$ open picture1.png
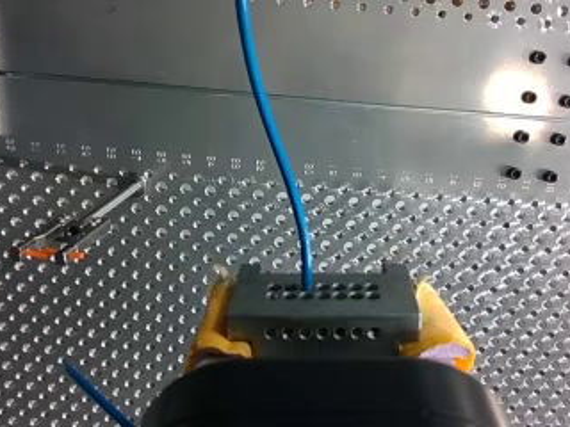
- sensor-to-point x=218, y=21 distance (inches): 16
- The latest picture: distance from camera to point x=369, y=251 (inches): 18
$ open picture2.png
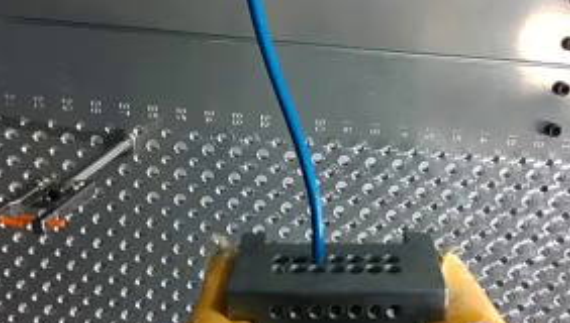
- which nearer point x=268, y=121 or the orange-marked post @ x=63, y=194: orange-marked post @ x=63, y=194
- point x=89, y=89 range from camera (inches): 17
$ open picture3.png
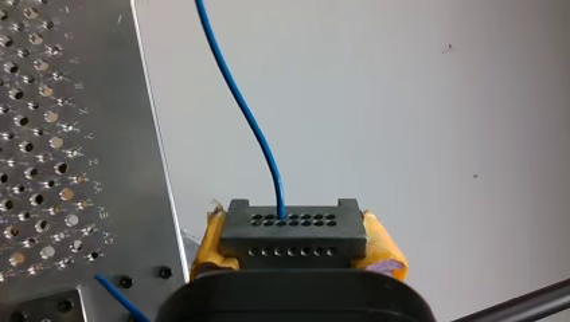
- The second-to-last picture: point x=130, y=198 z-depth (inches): 18
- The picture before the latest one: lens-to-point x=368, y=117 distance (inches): 17
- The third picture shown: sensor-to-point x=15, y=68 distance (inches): 12
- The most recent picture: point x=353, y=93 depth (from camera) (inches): 22
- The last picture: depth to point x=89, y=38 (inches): 13
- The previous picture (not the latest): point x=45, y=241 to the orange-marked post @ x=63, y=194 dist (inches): 7
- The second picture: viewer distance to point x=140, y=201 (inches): 18
